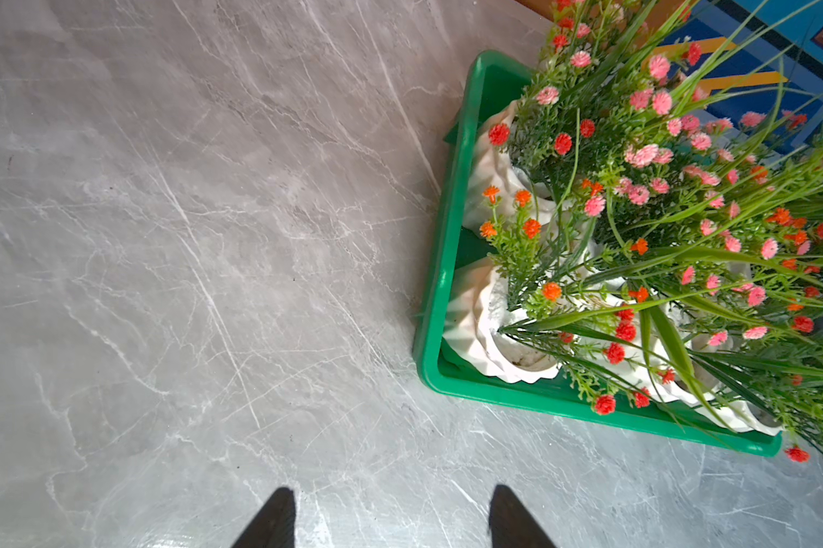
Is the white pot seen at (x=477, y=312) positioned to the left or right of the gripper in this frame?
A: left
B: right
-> B: right
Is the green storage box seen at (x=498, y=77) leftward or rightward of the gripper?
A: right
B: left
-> A: right
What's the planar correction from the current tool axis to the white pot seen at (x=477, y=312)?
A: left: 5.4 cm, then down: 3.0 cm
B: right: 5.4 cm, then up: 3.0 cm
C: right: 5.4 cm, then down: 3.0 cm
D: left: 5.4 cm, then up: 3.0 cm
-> C: right: 5.4 cm, then down: 3.0 cm
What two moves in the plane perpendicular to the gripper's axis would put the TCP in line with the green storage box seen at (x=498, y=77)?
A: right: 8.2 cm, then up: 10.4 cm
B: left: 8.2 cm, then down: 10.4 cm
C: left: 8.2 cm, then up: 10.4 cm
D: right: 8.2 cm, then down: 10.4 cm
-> A: right: 8.2 cm, then up: 10.4 cm
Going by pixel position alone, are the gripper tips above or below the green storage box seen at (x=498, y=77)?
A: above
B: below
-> B: below
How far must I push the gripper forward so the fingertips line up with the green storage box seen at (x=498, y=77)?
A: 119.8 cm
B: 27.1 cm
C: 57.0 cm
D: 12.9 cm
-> B: 27.1 cm
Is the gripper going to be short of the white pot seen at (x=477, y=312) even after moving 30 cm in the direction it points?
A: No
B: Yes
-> A: No
